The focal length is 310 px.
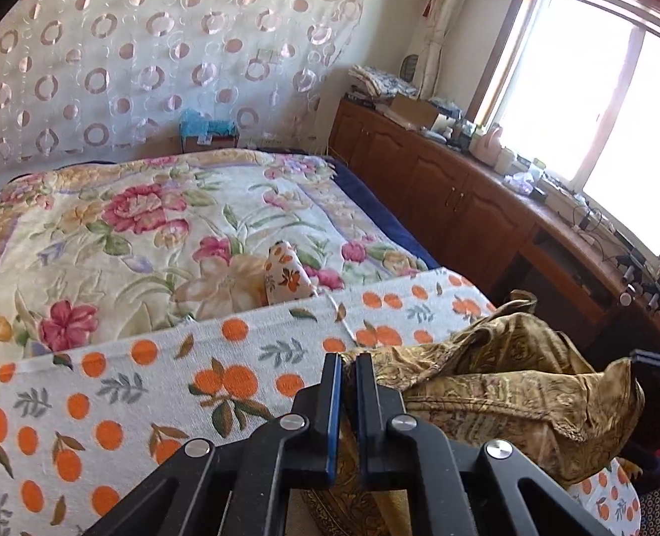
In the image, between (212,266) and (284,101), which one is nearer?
(212,266)

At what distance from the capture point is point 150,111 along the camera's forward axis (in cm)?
131.9

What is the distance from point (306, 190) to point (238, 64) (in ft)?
3.426

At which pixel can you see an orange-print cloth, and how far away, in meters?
[106, 401], 0.146 meters

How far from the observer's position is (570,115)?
44.82 inches

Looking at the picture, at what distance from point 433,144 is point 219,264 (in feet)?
4.046

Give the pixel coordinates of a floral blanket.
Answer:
[132, 231]

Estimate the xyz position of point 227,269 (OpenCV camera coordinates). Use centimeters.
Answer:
(-22.1, 0.2, 63.7)

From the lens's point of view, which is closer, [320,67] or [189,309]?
[189,309]

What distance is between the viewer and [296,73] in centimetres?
158.4

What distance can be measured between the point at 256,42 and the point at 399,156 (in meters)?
1.056

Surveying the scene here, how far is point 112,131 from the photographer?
1.241 metres

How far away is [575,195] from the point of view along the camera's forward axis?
1167 millimetres

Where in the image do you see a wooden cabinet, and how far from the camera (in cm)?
(456, 192), 133.7 cm

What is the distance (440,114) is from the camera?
144.6 centimetres

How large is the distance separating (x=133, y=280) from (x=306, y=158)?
0.968 meters

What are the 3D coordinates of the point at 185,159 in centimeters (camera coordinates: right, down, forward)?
(-53.7, -40.9, 100.7)

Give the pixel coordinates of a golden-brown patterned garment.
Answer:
(506,381)

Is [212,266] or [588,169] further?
[588,169]

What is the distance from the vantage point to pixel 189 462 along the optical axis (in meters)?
0.060

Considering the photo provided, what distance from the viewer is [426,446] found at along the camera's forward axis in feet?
0.210
